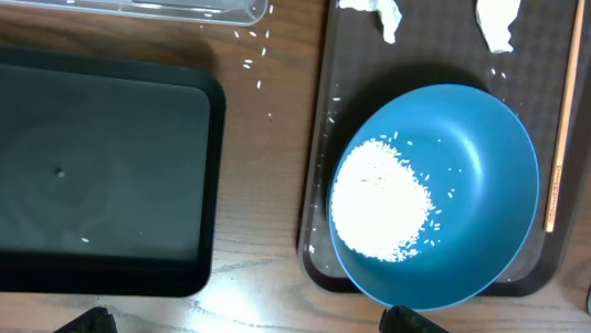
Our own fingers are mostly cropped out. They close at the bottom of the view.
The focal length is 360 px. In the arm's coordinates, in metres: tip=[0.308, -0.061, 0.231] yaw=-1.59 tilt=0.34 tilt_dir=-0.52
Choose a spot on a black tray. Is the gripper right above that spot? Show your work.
Black tray: pixel (55, 162)
Where the gripper would land: (202, 195)
Error right in the picture ≈ -0.122 m
Error up in the picture ≈ 0.031 m
Picture right, in the arm's axes = (cos(yaw), sin(yaw)) = (cos(-1.59), sin(-1.59)) = (-0.019, -1.000)
Picture up, in the arm's axes = (-sin(yaw), cos(yaw)) = (1.000, -0.019)
Move = error right * picture right + error up * picture up = -0.122 * (-0.019, -1.000) + 0.031 * (1.000, -0.019) = (0.033, 0.121) m
New position = tip + move = (0.308, -0.061) + (0.033, 0.121) = (0.341, 0.060) m
Distance to move = sqrt(0.033^2 + 0.121^2) = 0.125 m
Lined up (within 0.02 m)? 0.125 >= 0.02, so no
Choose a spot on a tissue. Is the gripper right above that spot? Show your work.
Tissue: pixel (494, 31)
Where the gripper would land: (202, 195)
Error right in the picture ≈ 0.272 m
Error up in the picture ≈ 0.152 m
Picture right, in the arm's axes = (cos(yaw), sin(yaw)) = (cos(-1.59), sin(-1.59)) = (-0.019, -1.000)
Picture up, in the arm's axes = (-sin(yaw), cos(yaw)) = (1.000, -0.019)
Move = error right * picture right + error up * picture up = 0.272 * (-0.019, -1.000) + 0.152 * (1.000, -0.019) = (0.147, -0.275) m
New position = tip + move = (0.308, -0.061) + (0.147, -0.275) = (0.455, -0.336) m
Distance to move = sqrt(0.147^2 + (-0.275)^2) = 0.312 m
Lined up (within 0.02 m)? 0.312 >= 0.02, so no
